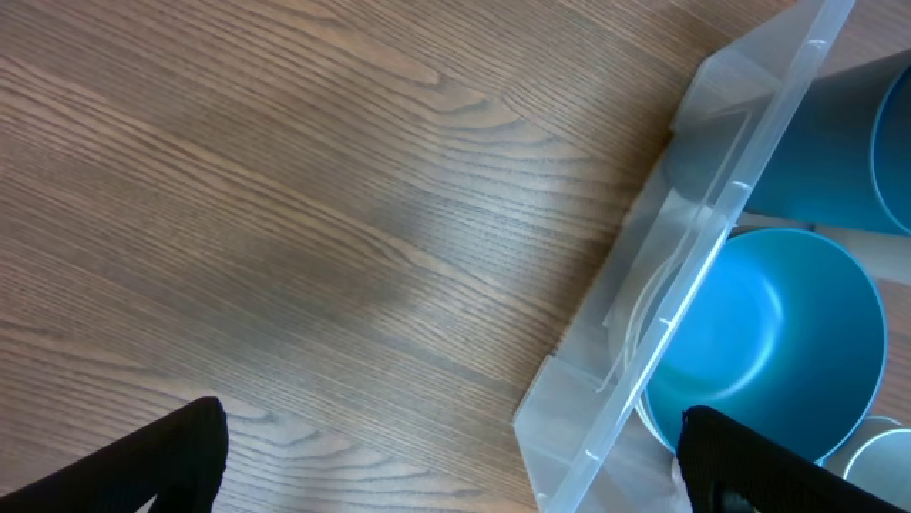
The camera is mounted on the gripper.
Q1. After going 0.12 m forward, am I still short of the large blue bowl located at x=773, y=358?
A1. yes

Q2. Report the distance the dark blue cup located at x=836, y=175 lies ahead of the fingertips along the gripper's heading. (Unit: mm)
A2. roughly 140 mm

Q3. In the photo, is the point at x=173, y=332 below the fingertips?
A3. no

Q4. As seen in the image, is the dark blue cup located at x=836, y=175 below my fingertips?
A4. no

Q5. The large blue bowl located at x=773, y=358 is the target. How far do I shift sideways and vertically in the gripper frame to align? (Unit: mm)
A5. right by 248 mm / down by 156 mm

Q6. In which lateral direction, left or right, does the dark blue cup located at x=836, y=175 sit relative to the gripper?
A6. right

